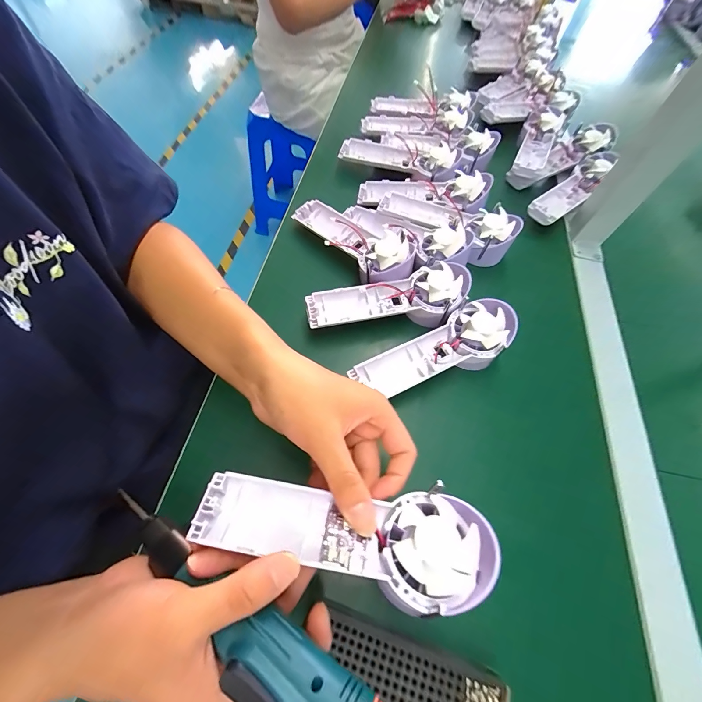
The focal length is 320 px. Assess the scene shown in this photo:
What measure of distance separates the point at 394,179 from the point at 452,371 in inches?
13.01

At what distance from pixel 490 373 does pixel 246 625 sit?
0.48 meters

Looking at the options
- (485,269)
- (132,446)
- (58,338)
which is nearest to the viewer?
(58,338)

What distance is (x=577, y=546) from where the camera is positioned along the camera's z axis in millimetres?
427

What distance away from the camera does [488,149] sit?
19.19 inches

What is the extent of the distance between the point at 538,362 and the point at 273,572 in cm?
45.6

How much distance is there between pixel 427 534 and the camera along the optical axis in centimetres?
18.6

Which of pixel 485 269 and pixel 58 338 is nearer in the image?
pixel 58 338

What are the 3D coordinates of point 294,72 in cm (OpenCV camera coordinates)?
(-16.0, -78.8, 90.5)

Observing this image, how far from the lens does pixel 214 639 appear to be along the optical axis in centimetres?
16.9

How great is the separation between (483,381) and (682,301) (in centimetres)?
102.2

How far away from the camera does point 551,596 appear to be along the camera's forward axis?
426 mm

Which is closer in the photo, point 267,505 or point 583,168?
point 267,505

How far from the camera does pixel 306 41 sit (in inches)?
34.90

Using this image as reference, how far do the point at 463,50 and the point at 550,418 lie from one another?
886 millimetres

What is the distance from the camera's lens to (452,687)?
8.58 inches

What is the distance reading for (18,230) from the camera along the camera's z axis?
0.633 feet

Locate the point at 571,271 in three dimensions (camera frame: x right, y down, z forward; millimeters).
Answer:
(316, -114, 459)

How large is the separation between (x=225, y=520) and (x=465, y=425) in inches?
17.97

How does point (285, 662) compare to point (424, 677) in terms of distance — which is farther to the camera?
point (424, 677)

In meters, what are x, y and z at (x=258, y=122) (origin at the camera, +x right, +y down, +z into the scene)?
(-0.331, -0.819, 1.148)

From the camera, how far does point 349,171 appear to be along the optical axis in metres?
1.03

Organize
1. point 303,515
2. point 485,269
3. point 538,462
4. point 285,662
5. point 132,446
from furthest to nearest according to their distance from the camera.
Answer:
point 538,462, point 485,269, point 132,446, point 303,515, point 285,662
